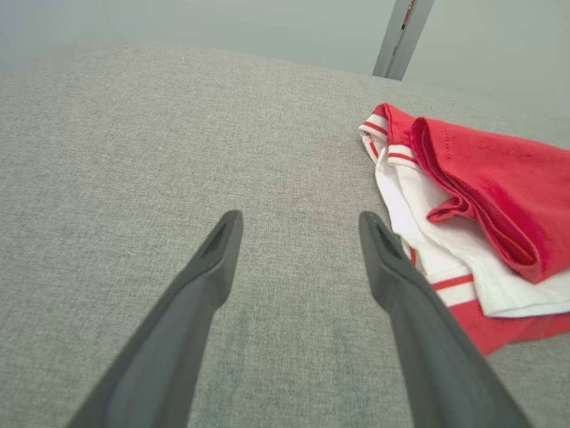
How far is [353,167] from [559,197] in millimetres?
138

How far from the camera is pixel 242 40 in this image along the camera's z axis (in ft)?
2.049

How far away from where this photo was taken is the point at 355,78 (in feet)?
1.165

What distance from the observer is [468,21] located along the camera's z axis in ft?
1.883

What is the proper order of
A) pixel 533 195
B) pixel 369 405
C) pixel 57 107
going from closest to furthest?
pixel 369 405
pixel 533 195
pixel 57 107

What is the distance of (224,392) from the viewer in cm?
12.7

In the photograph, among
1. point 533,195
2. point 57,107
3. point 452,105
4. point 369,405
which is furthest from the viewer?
point 452,105

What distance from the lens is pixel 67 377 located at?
123 millimetres

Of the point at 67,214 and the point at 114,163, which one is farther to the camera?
the point at 114,163

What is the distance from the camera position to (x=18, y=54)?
65.0 centimetres

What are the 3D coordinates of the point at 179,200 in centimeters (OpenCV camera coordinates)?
(-6.6, -0.9, 18.5)

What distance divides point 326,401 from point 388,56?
706 mm

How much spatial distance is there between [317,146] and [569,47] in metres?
0.776

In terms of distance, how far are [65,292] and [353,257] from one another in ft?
0.500

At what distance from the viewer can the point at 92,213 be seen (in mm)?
171

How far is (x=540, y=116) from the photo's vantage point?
1.164 ft

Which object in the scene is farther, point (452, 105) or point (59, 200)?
point (452, 105)

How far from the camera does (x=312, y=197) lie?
200 mm

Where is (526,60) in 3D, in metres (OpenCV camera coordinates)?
(0.557, -0.353, 0.617)

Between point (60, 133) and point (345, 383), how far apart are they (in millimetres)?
254

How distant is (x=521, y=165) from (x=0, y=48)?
3.289ft

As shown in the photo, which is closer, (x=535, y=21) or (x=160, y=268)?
(x=160, y=268)

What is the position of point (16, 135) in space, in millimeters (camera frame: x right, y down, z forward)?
(-199, -58, 210)
